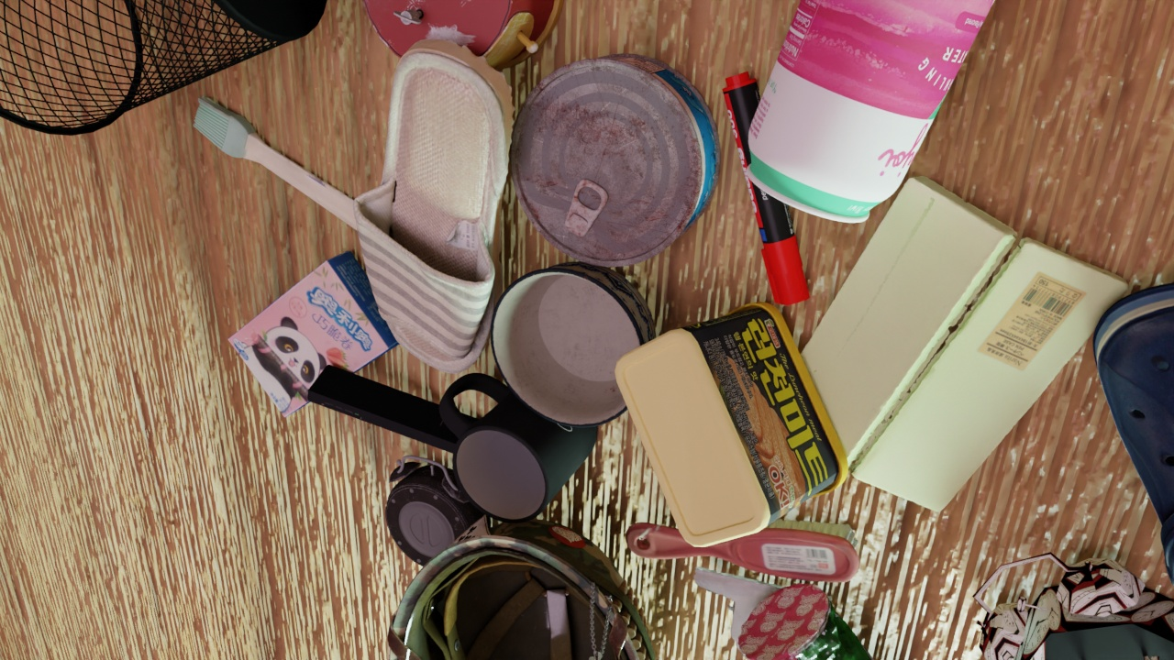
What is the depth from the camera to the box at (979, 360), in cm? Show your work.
Edge pixels: (1015, 231), (862, 481)
True size across the view ~ 17.8 cm
Size in pixels = sqrt((1015 - 862)**2 + (481 - 231)**2) = 293 px
Focal length ~ 840 px
Distance = focal length * true size / size in pixels = 840 * 17.8 / 293 = 51.0 cm
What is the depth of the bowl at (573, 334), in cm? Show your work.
Edge pixels: (490, 336), (655, 336)
True size across the view ~ 11.6 cm
Size in pixels = 655 - 490 = 165 px
Distance = focal length * true size / size in pixels = 840 * 11.6 / 165 = 59.1 cm
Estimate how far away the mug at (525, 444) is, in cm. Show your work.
Edge pixels: (439, 403), (577, 470)
True size across the view ~ 11.5 cm
Size in pixels = sqrt((577 - 439)**2 + (470 - 403)**2) = 153 px
Distance = focal length * true size / size in pixels = 840 * 11.5 / 153 = 63.1 cm
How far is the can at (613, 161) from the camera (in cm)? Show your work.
Edge pixels: (616, 54), (616, 267)
True size across the view ~ 13.8 cm
Size in pixels = 267 - 54 = 213 px
Distance = focal length * true size / size in pixels = 840 * 13.8 / 213 = 54.4 cm
